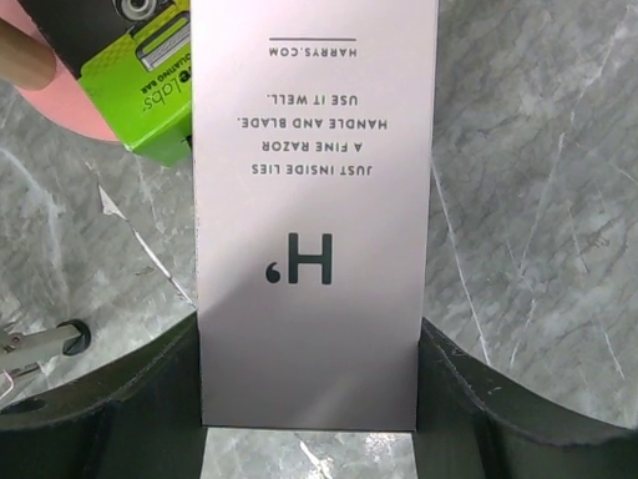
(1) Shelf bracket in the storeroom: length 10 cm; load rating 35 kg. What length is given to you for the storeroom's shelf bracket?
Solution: The shelf bracket's length is given as 10 cm.
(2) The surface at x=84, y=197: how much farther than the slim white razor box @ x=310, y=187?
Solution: 216 millimeters
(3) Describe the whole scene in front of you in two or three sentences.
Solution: A pale Harry's razor box, with its printing upside down, is between my two dark gripper fingers above a grey marbled surface. At the upper left are a bright green and black box, something round and pink, and part of a tan rounded object. A metallic item with a dark tip pokes in from the left edge.
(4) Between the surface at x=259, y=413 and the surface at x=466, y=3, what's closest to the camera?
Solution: the surface at x=259, y=413
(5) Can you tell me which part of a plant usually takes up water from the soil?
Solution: The roots
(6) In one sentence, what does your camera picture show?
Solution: It shows a pale Harry's razor box between two dark gripper fingers over a grey marbled surface, with a green and black box and a few other items partly in view to the left.
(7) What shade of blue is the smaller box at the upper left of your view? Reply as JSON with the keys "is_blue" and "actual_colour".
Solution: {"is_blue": false, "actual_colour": "bright green and black"}
